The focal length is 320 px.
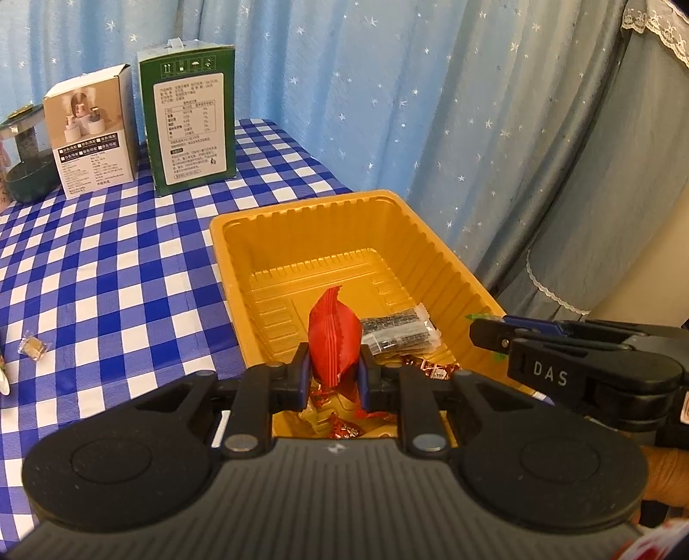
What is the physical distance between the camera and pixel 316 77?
26.06 inches

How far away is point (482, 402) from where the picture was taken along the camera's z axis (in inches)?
2.89

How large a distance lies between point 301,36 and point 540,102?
2.292 feet

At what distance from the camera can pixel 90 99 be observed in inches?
12.20

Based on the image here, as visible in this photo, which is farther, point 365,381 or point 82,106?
point 82,106

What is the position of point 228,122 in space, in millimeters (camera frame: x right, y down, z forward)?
(-149, -208, 394)

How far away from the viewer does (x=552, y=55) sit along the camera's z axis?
59.7 cm

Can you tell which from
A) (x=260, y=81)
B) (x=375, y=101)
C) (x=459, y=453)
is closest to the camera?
(x=459, y=453)

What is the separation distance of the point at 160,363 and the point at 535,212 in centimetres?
121.8

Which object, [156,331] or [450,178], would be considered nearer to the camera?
[156,331]

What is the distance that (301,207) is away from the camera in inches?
12.67

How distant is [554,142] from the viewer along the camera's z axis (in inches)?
33.25

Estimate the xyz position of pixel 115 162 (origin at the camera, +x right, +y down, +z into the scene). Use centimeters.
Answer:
(-34.6, -17.4, 39.7)

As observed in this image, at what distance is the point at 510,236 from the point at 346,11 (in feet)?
3.214

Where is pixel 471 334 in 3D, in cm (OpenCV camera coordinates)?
(9.3, 4.2, 20.2)

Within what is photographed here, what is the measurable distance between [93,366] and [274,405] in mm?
250

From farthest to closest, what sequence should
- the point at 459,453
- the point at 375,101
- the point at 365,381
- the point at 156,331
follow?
the point at 375,101
the point at 156,331
the point at 365,381
the point at 459,453

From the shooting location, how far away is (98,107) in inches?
12.82

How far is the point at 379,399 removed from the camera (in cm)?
9.5

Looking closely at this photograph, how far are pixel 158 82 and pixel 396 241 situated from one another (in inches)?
13.88

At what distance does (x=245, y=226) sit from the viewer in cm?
30.3

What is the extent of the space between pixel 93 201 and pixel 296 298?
365 millimetres
